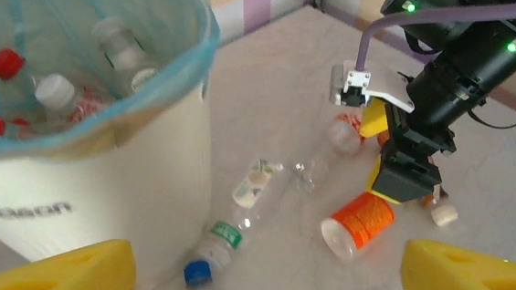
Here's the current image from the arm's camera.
In reality, the white cap at (54, 92) is 33 millimetres wide.
